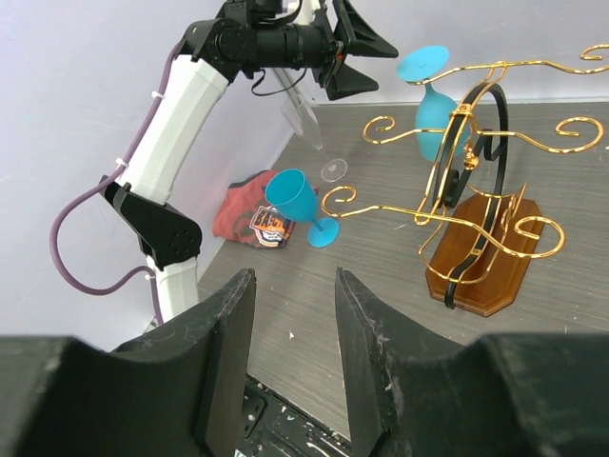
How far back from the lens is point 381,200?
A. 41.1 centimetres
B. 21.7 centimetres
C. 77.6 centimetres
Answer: C. 77.6 centimetres
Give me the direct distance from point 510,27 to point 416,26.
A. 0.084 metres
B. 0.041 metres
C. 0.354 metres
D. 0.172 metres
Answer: D. 0.172 metres
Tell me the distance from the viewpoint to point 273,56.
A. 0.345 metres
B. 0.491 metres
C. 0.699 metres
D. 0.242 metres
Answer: B. 0.491 metres
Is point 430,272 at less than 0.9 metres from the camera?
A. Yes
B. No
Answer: A. Yes
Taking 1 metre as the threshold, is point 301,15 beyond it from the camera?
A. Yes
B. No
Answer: B. No
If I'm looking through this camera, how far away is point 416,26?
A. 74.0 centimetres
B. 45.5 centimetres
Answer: A. 74.0 centimetres
